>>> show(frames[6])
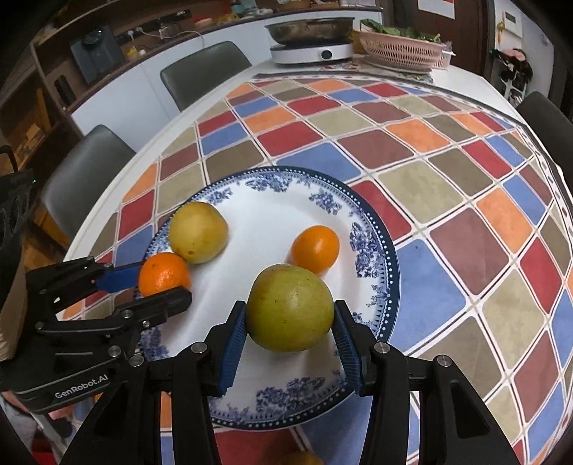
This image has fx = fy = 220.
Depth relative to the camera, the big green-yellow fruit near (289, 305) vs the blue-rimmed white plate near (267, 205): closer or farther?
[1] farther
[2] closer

2

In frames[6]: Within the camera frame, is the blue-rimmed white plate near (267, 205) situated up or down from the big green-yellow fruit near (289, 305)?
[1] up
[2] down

1

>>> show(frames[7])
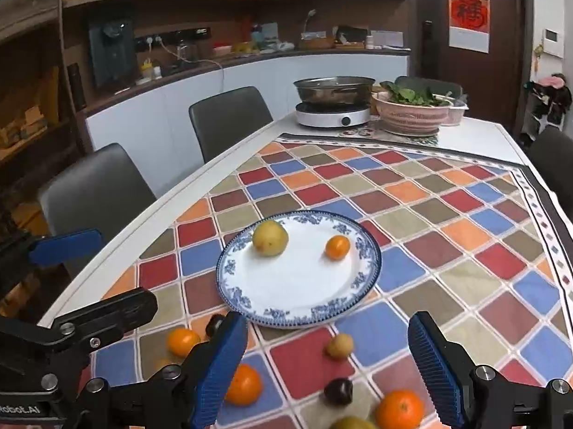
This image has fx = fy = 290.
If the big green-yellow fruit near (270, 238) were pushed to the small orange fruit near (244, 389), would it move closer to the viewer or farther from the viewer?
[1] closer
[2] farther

1

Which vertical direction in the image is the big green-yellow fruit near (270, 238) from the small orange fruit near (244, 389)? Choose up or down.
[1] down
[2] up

2

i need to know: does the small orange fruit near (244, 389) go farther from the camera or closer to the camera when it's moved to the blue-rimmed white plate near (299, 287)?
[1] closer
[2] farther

2

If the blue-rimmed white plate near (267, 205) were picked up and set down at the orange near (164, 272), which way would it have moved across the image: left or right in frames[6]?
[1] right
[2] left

2

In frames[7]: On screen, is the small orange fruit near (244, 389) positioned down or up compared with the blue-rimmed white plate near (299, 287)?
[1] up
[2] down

2

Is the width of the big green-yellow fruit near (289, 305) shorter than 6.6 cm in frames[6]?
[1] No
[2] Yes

2

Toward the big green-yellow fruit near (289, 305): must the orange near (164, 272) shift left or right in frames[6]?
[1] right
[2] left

1

